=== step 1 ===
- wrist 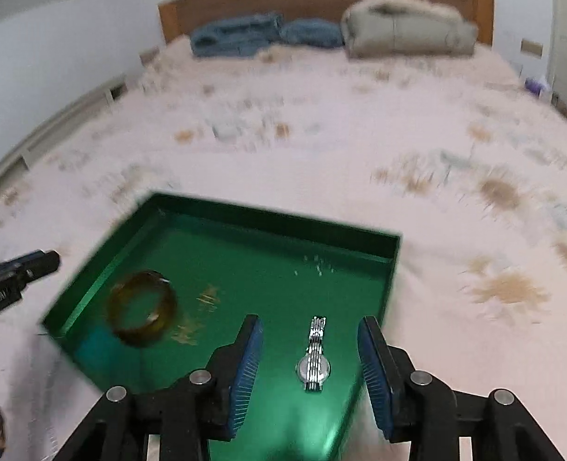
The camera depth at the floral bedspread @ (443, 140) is 40 cm.
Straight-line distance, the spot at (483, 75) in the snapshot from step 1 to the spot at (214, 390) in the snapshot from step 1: 116 cm.
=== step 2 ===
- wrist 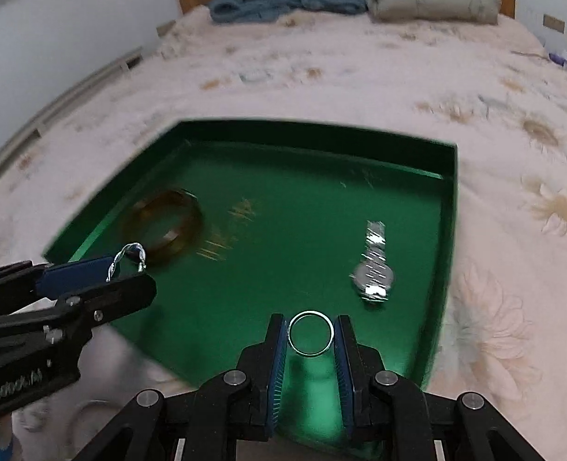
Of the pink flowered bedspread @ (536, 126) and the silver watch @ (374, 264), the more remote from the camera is the pink flowered bedspread.
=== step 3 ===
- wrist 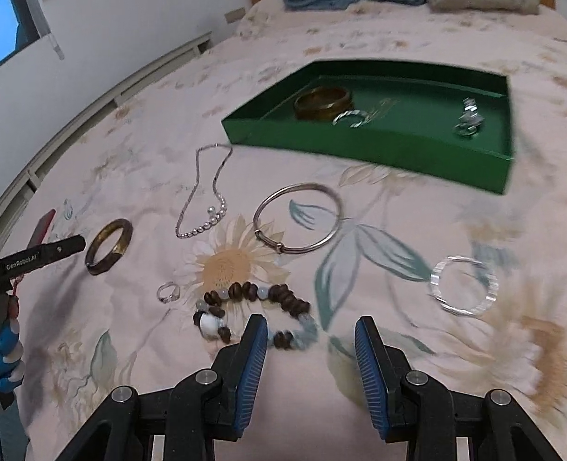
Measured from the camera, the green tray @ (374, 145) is 22 cm away.
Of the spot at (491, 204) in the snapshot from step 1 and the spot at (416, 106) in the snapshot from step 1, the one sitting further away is the spot at (416, 106) in the snapshot from step 1.
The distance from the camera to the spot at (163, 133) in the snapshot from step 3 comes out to 49 cm.
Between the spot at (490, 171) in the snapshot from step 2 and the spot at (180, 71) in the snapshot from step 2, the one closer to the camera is the spot at (490, 171) in the snapshot from step 2.
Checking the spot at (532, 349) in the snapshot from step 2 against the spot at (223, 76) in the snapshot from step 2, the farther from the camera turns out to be the spot at (223, 76) in the snapshot from step 2.
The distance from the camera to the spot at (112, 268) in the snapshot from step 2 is 16 cm.
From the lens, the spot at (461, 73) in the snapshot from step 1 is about 75 cm away.
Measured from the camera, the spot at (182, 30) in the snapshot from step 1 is 133 cm away.
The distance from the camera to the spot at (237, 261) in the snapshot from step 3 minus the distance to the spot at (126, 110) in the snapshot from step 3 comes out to -58 cm.
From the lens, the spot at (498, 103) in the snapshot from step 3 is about 25 cm away.
